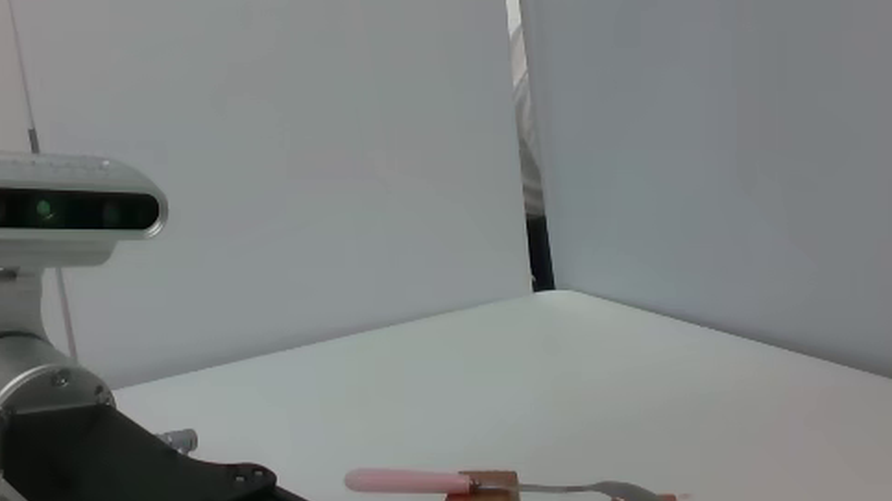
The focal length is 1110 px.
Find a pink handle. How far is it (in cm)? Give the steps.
Position in the image: (364, 479)
Edge pixels: (346, 481), (471, 481)
Span in the image = 471 - 346 = 125 px
Real span ≈ 6.1 cm
Depth = focal length · real span / span in the image = 1110 · 6.1 / 125 = 54.2 cm
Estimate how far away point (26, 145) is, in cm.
82.6
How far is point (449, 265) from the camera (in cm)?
97.1
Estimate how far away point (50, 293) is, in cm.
84.6
